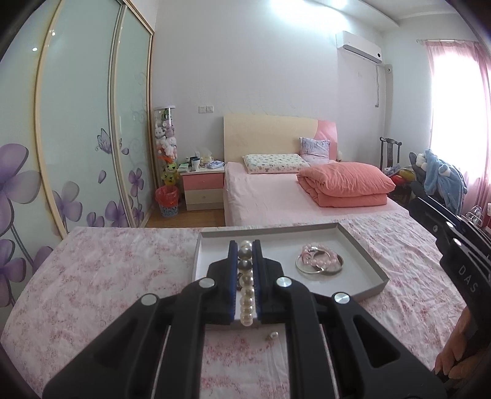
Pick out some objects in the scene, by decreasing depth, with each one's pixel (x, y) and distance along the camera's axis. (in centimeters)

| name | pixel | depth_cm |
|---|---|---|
| floral pillow | [313, 151] | 211.6 |
| pink nightstand | [203, 188] | 197.0 |
| floral pillow | [289, 163] | 186.7 |
| red trash bin | [167, 197] | 183.3 |
| bed | [264, 199] | 133.3 |
| folded pink quilt | [322, 200] | 121.7 |
| white tray | [360, 277] | 28.8 |

